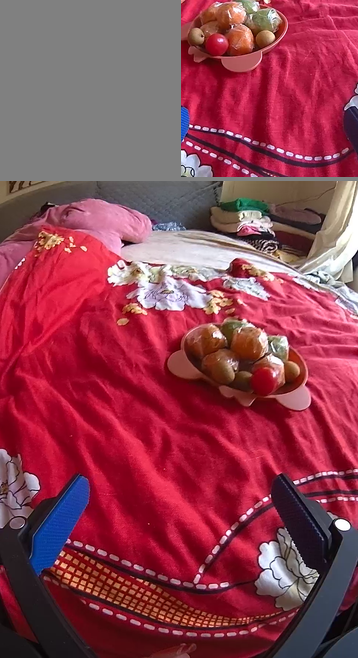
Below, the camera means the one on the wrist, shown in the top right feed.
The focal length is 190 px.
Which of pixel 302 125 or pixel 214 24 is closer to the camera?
pixel 302 125

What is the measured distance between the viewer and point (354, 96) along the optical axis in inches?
7.10

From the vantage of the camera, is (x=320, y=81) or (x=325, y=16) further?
(x=325, y=16)

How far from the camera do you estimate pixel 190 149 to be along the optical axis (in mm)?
172

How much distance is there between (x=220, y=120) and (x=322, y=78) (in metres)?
0.115

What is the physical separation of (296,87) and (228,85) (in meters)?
0.075

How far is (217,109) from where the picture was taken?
7.78 inches

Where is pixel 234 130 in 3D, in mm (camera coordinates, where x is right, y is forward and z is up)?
(-33, 183, -41)

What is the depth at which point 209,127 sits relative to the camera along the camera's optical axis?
0.611ft

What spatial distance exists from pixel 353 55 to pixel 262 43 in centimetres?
11.4

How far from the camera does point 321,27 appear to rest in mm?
262

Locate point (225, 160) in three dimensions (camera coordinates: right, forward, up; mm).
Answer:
(-39, 164, -67)

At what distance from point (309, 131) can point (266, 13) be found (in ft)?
0.541

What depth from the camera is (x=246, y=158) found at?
16.5 cm

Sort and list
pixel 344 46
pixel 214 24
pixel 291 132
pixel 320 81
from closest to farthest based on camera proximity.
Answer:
pixel 291 132 → pixel 320 81 → pixel 344 46 → pixel 214 24

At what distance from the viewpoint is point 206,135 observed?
181mm

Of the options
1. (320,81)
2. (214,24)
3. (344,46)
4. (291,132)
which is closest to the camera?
(291,132)

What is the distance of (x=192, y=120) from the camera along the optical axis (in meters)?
0.193

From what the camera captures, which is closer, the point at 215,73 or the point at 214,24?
the point at 215,73

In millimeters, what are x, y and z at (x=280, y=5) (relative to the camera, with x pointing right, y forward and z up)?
(20, 301, 138)

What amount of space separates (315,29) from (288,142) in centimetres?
16.8

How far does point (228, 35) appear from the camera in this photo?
0.231 m

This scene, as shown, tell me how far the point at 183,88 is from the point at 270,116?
112 mm
